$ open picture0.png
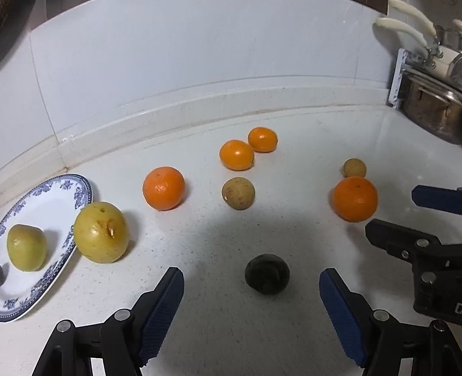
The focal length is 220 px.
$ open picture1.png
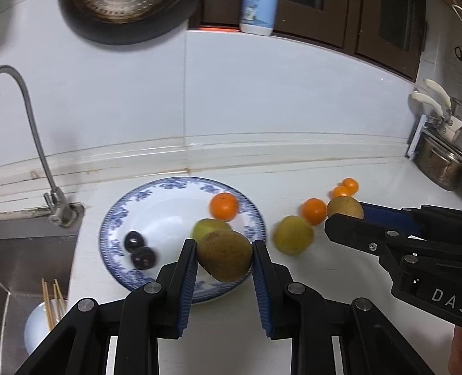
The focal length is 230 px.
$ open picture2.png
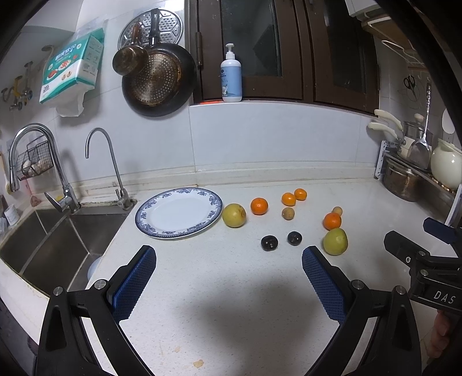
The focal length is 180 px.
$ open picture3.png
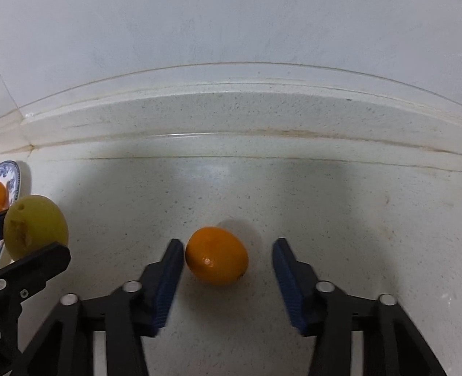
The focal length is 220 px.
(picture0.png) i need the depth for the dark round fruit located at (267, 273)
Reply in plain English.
Relative to the camera, the dark round fruit located at (267, 273) sits at a depth of 12 cm.
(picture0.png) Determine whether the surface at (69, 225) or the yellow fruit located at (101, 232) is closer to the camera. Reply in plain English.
Depth-wise, of the surface at (69, 225) and the yellow fruit located at (101, 232), the nearer is the yellow fruit located at (101, 232).
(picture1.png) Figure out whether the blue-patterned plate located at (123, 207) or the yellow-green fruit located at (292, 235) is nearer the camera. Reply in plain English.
Of the two, the yellow-green fruit located at (292, 235) and the blue-patterned plate located at (123, 207), the one nearest the camera is the yellow-green fruit.
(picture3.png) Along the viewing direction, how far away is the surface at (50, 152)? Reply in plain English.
The camera sees the surface at (50, 152) at a depth of 21 cm.
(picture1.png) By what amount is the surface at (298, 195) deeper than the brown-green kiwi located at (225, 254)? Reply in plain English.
Subtracting the depth of the brown-green kiwi located at (225, 254) from that of the surface at (298, 195) gives 27 cm.
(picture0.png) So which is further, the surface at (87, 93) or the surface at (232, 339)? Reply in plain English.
Of the surface at (87, 93) and the surface at (232, 339), the one sitting further away is the surface at (87, 93).
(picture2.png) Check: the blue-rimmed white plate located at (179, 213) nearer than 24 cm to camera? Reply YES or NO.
NO
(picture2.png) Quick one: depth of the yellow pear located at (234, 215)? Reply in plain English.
The estimated depth of the yellow pear located at (234, 215) from the camera is 34 cm.
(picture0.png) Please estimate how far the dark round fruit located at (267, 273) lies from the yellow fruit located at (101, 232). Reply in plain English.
Measured in 3D, the distance from the dark round fruit located at (267, 273) to the yellow fruit located at (101, 232) is 12 cm.
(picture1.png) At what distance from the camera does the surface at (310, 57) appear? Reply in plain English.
In camera coordinates, the surface at (310, 57) has a depth of 35 cm.
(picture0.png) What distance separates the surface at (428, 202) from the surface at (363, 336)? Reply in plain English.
In the real scene, the surface at (428, 202) and the surface at (363, 336) are separated by 14 cm, point to point.
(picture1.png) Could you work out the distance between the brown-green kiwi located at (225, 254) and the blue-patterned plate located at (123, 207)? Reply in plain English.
The Euclidean distance from the brown-green kiwi located at (225, 254) to the blue-patterned plate located at (123, 207) measures 25 cm.
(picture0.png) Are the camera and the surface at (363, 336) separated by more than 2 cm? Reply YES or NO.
YES
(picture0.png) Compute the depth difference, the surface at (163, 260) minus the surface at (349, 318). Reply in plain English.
Along the optical axis, the surface at (163, 260) is offset behind the surface at (349, 318) by 10 cm.
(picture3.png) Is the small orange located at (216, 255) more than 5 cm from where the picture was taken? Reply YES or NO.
YES
